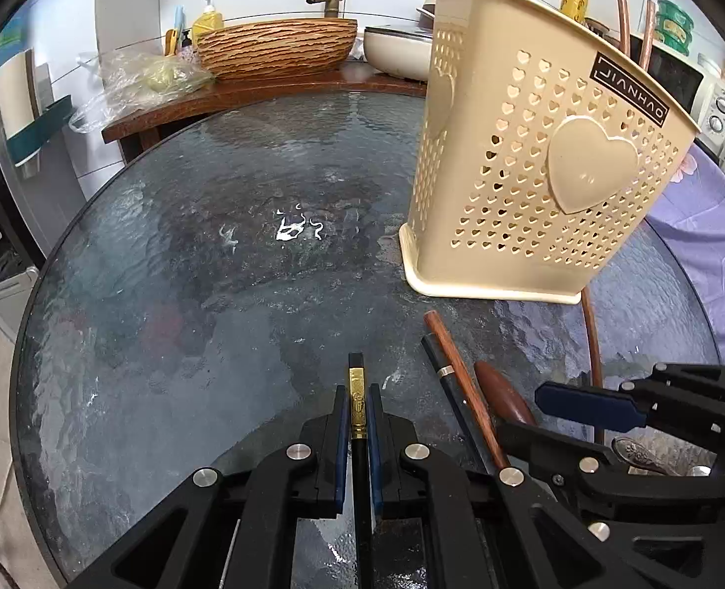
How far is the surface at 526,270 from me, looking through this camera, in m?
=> 0.155
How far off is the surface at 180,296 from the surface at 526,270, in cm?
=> 20.0
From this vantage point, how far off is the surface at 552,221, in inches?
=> 4.9
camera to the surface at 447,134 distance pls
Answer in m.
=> 0.104
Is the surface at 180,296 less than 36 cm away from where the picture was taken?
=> Yes.
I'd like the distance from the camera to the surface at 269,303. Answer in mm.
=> 159
